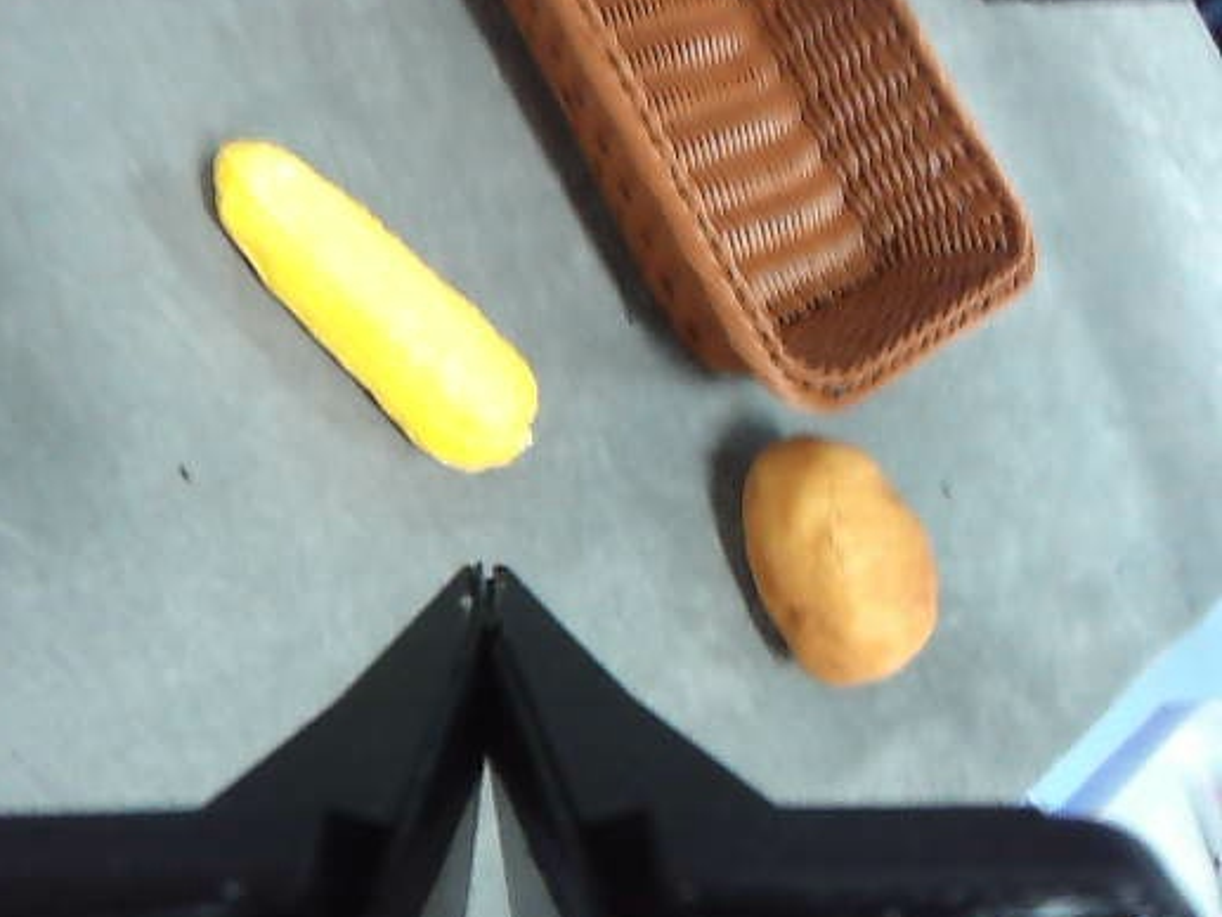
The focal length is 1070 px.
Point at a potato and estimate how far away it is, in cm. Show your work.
Position in the image: (840, 551)
Edge pixels: (782, 442), (896, 670)
Apparent size = sqrt((896 - 782)**2 + (670 - 442)**2) = 255 px
Actual size ~ 9.0 cm
Depth = focal length * actual size / apparent size = 1070 * 9.0 / 255 = 37.8 cm
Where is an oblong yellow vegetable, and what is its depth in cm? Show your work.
Position in the image: (400, 327)
Edge pixels: (229, 145), (518, 453)
Apparent size = sqrt((518 - 229)**2 + (453 - 145)**2) = 422 px
Actual size ~ 13.5 cm
Depth = focal length * actual size / apparent size = 1070 * 13.5 / 422 = 34.2 cm
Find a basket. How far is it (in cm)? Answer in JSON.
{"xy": [821, 218], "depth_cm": 50.8}
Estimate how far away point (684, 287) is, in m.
0.418
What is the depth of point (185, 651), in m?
0.310
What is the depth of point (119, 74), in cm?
35.8
